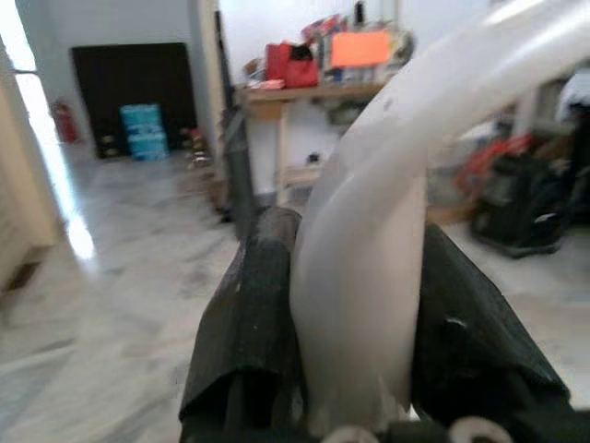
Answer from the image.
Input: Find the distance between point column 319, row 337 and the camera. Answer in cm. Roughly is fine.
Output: Approximately 6 centimeters.
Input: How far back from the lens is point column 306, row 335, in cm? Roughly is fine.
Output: Approximately 6 centimeters.
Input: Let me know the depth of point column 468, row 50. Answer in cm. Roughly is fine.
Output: Approximately 6 centimeters.
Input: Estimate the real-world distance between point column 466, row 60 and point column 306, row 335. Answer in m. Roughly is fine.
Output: Approximately 0.05 meters.
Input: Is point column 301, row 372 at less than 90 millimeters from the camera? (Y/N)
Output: Y.
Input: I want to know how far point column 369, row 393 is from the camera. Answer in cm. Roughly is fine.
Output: Approximately 6 centimeters.
